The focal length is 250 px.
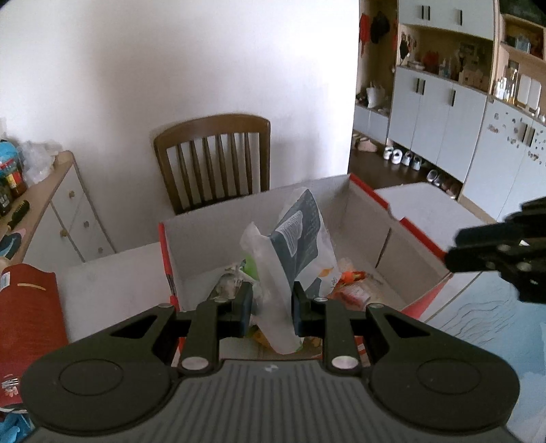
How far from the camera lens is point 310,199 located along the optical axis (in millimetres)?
180

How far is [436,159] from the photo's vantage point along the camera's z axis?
1891 mm

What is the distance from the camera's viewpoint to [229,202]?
0.31 meters

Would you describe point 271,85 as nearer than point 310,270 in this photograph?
No

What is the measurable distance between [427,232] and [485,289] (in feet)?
0.53

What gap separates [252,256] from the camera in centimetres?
12.5

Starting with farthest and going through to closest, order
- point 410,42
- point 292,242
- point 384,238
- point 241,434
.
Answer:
point 410,42, point 384,238, point 292,242, point 241,434

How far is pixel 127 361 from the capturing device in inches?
2.15

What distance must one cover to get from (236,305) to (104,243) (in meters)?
1.10

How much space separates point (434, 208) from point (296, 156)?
0.81 m

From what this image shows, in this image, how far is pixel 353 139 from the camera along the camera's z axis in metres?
2.61

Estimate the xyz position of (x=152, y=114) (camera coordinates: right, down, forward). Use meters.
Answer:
(-0.441, -0.423, 0.824)

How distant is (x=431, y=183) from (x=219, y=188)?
1986mm

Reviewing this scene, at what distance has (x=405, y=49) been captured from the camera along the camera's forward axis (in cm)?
177.0

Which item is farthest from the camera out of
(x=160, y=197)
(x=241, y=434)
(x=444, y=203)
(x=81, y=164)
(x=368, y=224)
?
(x=160, y=197)

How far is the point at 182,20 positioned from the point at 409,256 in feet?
3.19

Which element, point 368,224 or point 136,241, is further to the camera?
point 136,241

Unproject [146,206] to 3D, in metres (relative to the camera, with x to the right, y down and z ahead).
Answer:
(-0.543, -0.090, 1.034)

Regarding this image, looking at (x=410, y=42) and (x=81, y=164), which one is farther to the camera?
(x=410, y=42)

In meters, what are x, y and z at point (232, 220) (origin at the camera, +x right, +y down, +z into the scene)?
(-0.049, -0.008, 0.330)

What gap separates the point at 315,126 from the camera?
3.722ft

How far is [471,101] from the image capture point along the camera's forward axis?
133.5 cm

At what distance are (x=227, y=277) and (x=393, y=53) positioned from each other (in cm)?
267.1
